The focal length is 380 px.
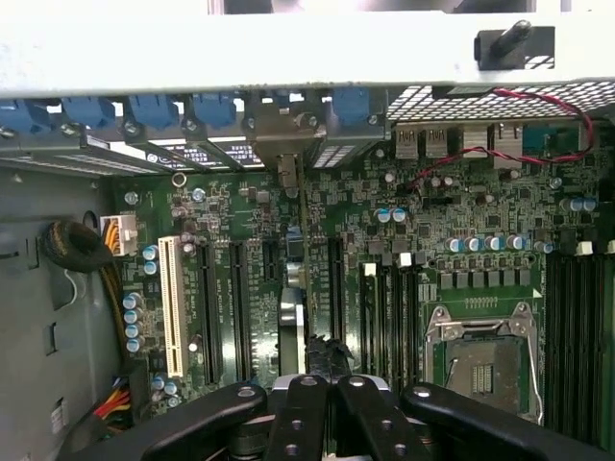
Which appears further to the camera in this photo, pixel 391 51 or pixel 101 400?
pixel 101 400

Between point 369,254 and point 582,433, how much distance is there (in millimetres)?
194

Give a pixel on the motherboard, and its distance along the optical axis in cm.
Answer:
[384,240], 24.1 cm

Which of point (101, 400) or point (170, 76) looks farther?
point (101, 400)

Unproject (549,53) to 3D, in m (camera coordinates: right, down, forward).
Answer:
(0.058, -0.044, 0.090)

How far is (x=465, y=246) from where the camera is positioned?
0.243 m

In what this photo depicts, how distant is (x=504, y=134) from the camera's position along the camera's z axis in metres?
0.210

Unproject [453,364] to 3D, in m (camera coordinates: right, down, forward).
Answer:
(0.097, 0.086, 0.248)

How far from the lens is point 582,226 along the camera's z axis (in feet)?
0.811

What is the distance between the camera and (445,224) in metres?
0.242

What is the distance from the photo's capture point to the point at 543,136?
0.236 metres

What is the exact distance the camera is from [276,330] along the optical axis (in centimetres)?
24.4

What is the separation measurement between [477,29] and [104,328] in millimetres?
239

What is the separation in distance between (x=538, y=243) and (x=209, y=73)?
238mm

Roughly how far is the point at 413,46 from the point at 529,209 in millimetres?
200

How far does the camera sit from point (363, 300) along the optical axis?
0.793ft

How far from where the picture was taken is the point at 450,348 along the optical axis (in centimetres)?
24.7

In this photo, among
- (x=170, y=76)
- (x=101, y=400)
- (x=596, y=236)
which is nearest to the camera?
(x=170, y=76)
